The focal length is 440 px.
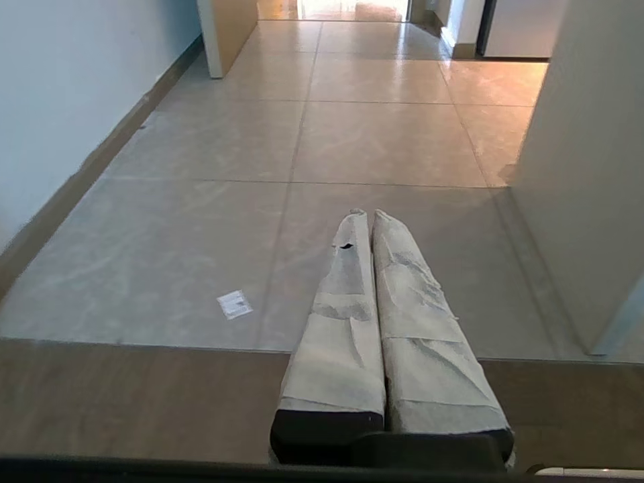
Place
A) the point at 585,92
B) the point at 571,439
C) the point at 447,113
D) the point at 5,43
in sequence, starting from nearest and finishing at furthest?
1. the point at 571,439
2. the point at 585,92
3. the point at 5,43
4. the point at 447,113

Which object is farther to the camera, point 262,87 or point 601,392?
point 262,87

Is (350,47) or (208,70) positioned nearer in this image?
(208,70)

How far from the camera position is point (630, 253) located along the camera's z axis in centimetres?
75.5

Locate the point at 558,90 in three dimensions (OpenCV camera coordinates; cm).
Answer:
(56.4, -36.0, 103.4)

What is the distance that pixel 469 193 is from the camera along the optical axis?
130.8cm

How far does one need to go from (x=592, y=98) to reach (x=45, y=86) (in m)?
1.31

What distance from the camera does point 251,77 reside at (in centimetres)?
201.9

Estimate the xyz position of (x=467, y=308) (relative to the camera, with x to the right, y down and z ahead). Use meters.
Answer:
(0.323, 0.151, 0.965)

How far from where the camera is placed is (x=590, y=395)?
807mm

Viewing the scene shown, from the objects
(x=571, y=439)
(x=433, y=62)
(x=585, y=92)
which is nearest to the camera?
(x=571, y=439)

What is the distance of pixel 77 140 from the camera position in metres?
1.29

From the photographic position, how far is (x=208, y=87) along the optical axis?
6.353ft

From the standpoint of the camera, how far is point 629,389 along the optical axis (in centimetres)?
81.6

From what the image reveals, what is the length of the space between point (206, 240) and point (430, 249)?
58.4 cm

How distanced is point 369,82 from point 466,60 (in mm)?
598

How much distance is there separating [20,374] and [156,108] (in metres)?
1.23

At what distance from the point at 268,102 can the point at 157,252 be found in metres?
0.94

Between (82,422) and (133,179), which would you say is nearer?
(82,422)

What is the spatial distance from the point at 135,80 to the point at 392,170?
1.02 meters

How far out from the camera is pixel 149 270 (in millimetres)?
1064

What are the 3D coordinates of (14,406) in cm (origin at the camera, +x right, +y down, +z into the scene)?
(-56.9, 30.4, 79.7)

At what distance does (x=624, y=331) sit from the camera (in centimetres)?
81.9
